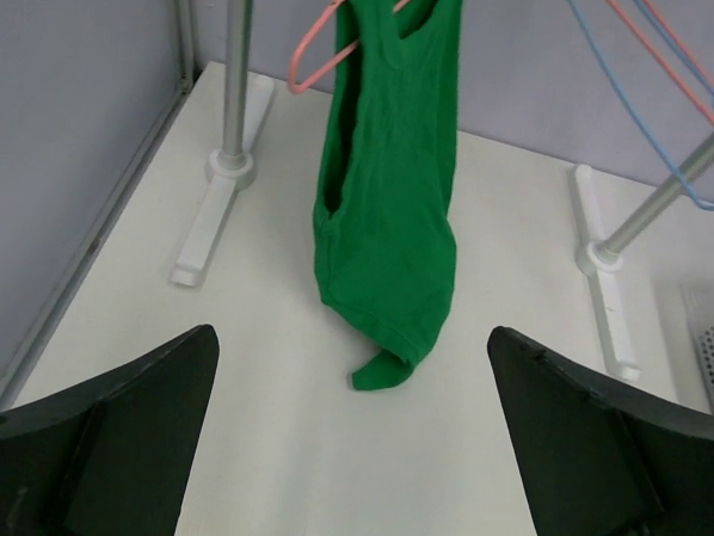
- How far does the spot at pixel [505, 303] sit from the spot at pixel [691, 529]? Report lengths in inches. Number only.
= 22.0
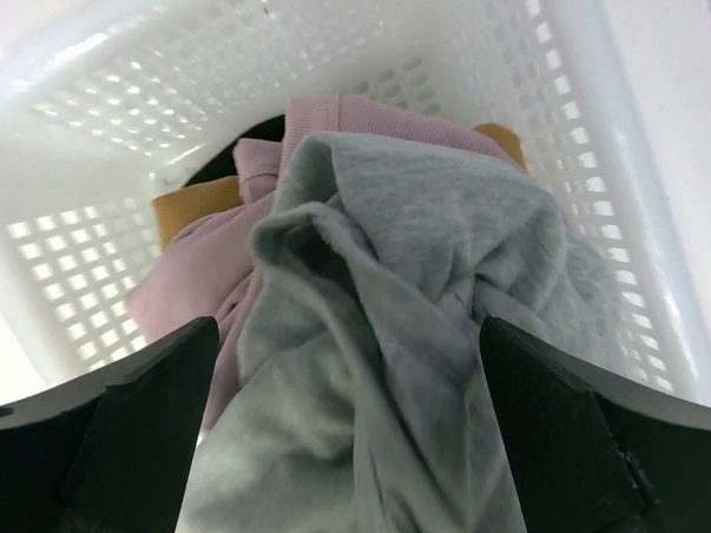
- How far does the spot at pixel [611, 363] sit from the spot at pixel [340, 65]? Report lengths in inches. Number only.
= 7.4
